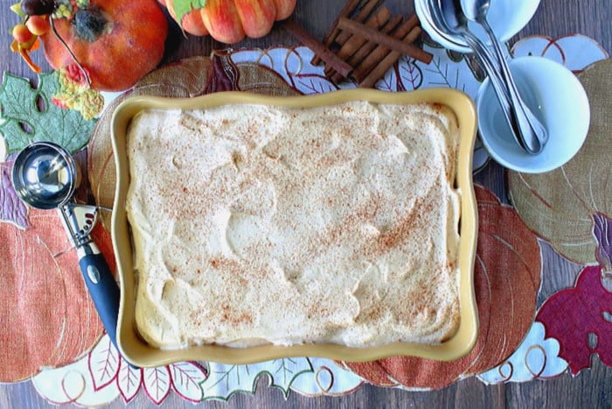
Input: how far between the spoon bowl @ (45, 175) and the oblong ceramic baking dish @ (274, 351)
A) 0.590 m
B) 0.272 m
Output: B
Input: Does the cinnamon stick @ (384, 39) fall at a range of less than 1 m from the camera?
A) No
B) Yes
Output: B
Input: From where this photo was taken, how far away is the pumpkin ice cream?
A) 0.626 m
B) 1.543 m
C) 0.983 m
Output: A
